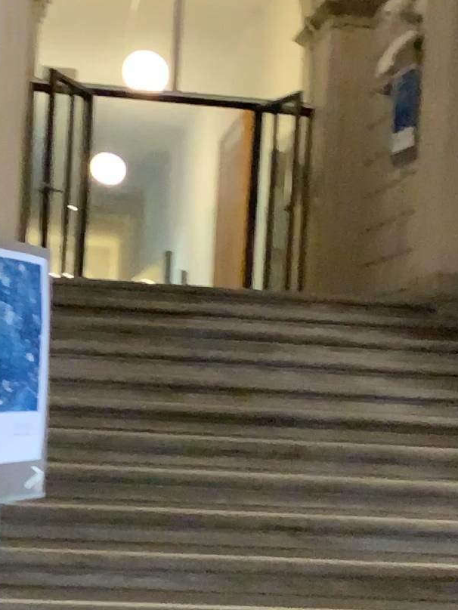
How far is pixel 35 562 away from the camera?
4648 millimetres

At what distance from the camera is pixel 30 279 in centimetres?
343

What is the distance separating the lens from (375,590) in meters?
4.85

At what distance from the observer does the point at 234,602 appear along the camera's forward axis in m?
4.63
